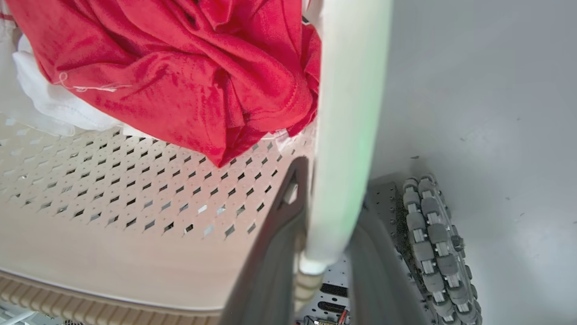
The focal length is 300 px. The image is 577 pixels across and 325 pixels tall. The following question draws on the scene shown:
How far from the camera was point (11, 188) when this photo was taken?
0.207 m

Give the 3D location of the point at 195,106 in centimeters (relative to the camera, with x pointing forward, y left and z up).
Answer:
(18.4, 5.6, 3.4)

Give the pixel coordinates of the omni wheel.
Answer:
(440, 260)

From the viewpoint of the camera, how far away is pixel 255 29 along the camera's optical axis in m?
0.178

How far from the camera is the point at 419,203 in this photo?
40.6 centimetres

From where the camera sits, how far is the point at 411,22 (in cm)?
35.6

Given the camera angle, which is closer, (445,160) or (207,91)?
(207,91)

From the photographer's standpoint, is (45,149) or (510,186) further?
(510,186)

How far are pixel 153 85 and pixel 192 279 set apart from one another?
0.111m

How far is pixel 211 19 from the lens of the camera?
167mm

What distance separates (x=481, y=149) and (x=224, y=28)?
40.0 cm

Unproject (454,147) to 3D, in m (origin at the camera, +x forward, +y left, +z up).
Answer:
(0.419, -0.246, 0.022)

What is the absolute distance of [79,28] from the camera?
171mm

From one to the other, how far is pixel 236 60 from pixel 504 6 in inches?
13.53

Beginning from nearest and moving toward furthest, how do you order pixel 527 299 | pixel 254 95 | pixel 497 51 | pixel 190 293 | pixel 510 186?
pixel 190 293, pixel 254 95, pixel 497 51, pixel 510 186, pixel 527 299

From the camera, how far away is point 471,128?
0.398 meters

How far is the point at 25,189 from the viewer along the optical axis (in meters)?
0.207

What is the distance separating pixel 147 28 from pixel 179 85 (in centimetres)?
3.5
